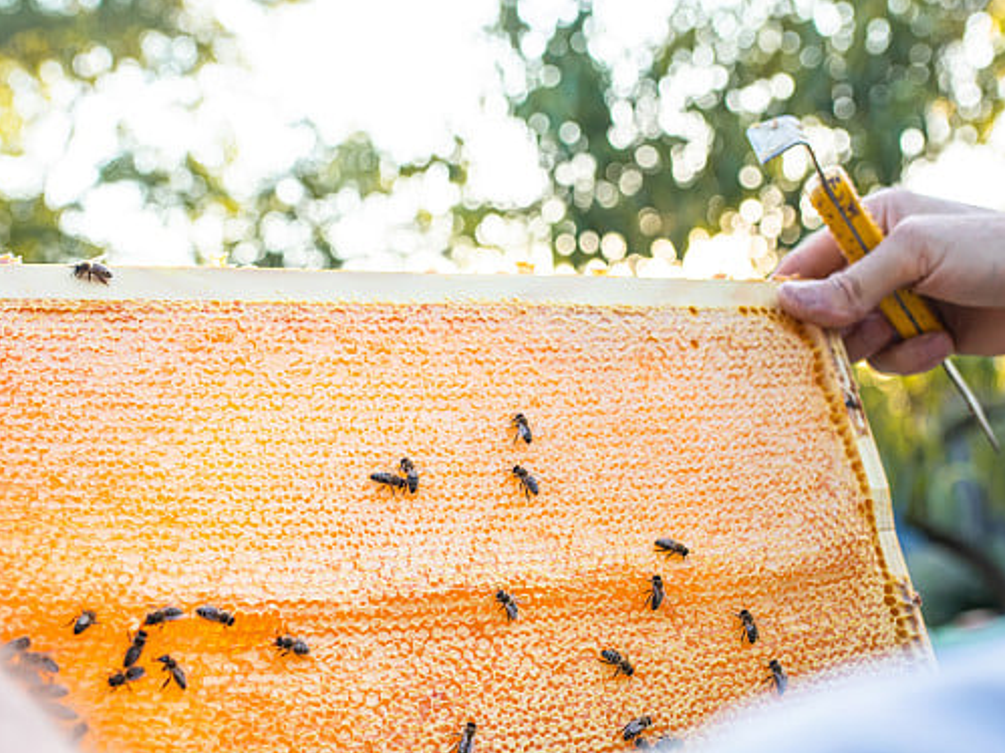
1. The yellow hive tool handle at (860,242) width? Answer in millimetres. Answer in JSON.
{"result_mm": 17}
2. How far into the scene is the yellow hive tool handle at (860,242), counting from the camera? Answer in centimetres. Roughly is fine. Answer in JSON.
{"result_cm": 57}
